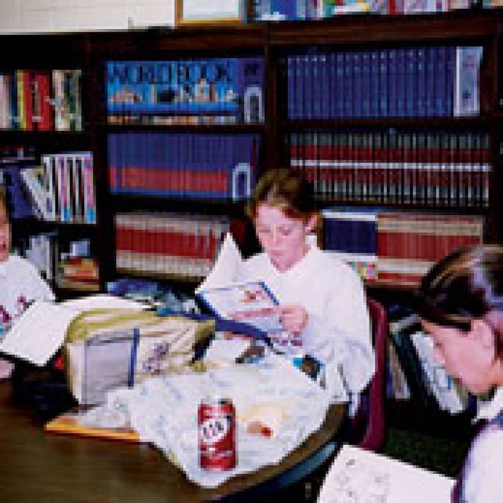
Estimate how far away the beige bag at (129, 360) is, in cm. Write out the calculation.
Endpoints: (67, 380), (215, 323)
Actual size ≈ 37.3 cm
Apparent size = sqrt((215 - 67)^2 + (380 - 323)^2) = 159 px
Focal length ≈ 850 px
Distance = focal length * actual size / apparent size = 850 * 37.3 / 159 = 199.4 cm
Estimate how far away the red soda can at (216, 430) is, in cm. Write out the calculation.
Endpoints: (216, 399), (217, 471)
Actual size ≈ 13.7 cm
Apparent size = sqrt((217 - 216)^2 + (471 - 399)^2) = 72 px
Distance = focal length * actual size / apparent size = 850 * 13.7 / 72 = 161.7 cm
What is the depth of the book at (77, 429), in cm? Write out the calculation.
Endpoints: (45, 424), (138, 437)
Actual size ≈ 20.8 cm
Apparent size = sqrt((138 - 45)^2 + (437 - 424)^2) = 94 px
Distance = focal length * actual size / apparent size = 850 * 20.8 / 94 = 188.1 cm
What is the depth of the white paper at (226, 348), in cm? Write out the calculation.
Endpoints: (203, 359), (250, 340)
Actual size ≈ 12.7 cm
Apparent size = sqrt((250 - 203)^2 + (359 - 340)^2) = 51 px
Distance = focal length * actual size / apparent size = 850 * 12.7 / 51 = 211.7 cm
